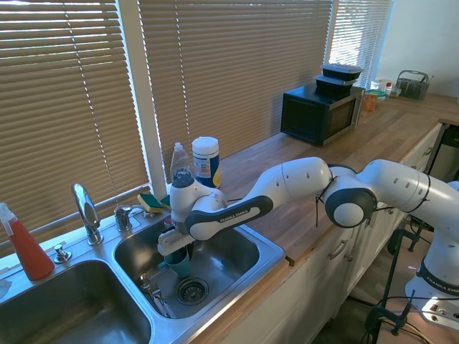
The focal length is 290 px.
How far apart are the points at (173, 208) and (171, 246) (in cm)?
13.8
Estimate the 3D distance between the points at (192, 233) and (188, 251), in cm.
25.5
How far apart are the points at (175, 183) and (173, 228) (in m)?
0.160
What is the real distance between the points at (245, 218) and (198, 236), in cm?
14.4
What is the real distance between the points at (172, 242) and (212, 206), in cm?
22.0
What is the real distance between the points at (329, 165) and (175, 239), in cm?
53.5
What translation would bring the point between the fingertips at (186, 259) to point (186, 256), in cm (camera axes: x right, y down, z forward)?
0.1, -1.9, -2.7
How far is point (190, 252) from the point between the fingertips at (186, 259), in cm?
4.2
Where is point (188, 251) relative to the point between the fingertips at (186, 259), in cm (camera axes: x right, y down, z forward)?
1.2, -3.7, -2.9
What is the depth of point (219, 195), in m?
0.886
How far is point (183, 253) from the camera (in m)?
1.013
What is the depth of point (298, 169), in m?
0.748
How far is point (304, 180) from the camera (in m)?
0.739
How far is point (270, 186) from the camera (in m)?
0.762
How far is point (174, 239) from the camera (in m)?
0.944
